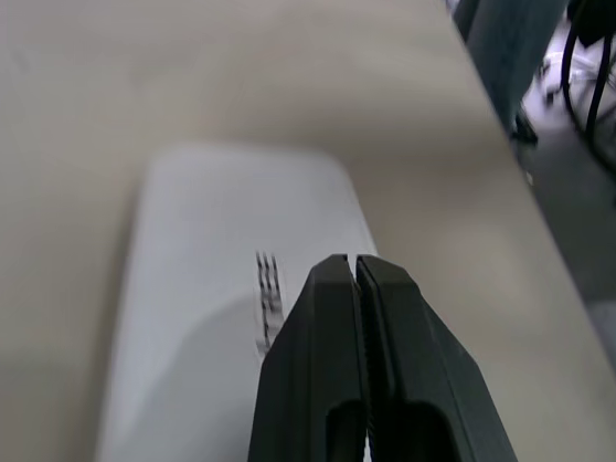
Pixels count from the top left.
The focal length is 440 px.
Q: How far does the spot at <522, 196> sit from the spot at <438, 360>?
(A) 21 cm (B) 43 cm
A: (A) 21 cm
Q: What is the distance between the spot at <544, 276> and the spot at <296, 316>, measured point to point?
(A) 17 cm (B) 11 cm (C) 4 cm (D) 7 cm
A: (A) 17 cm
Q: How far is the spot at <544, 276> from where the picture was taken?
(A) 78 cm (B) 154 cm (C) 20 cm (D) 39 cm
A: (C) 20 cm
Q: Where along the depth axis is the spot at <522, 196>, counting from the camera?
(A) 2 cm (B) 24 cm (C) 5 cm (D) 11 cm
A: (B) 24 cm
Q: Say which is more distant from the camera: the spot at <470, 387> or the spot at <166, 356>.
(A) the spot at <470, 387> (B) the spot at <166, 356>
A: (B) the spot at <166, 356>
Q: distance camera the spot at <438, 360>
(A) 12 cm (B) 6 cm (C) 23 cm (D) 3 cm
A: (B) 6 cm
